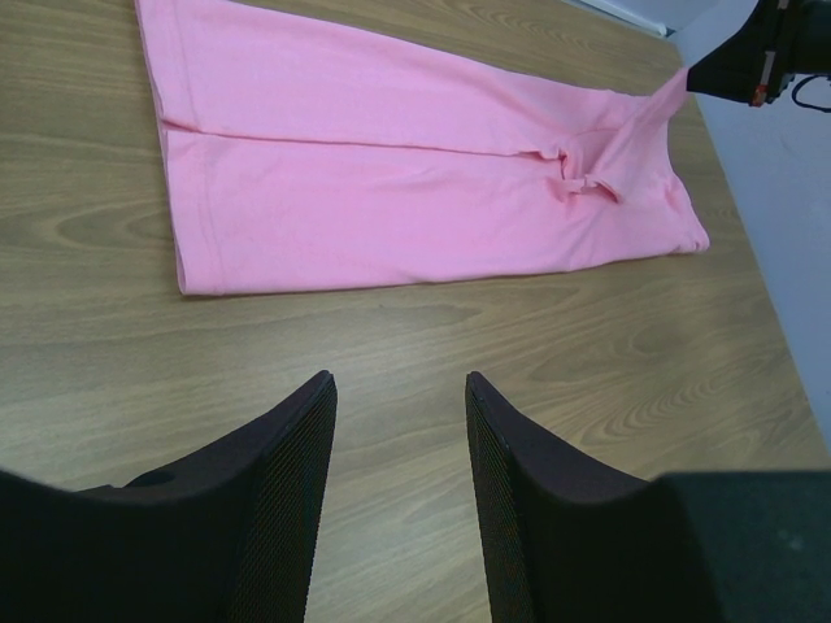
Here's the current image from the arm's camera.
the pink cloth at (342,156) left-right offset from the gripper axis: Left: 52mm
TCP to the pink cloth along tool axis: 258mm
